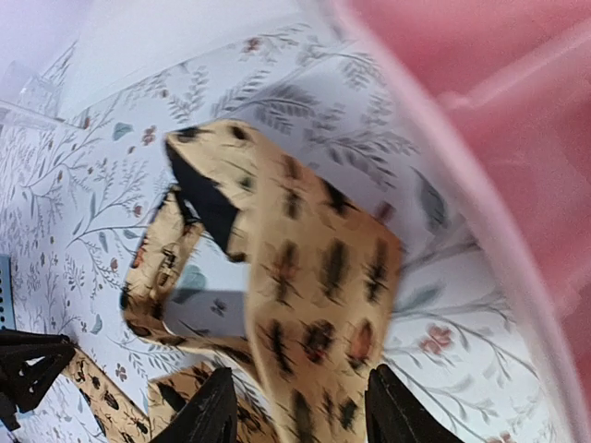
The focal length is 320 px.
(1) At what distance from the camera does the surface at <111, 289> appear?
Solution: 9 inches
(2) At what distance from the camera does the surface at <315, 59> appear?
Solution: 7 inches
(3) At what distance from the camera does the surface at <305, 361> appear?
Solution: 5 inches
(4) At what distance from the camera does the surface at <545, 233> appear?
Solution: 5 inches
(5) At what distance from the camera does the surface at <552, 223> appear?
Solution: 4 inches
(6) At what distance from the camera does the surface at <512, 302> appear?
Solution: 5 inches
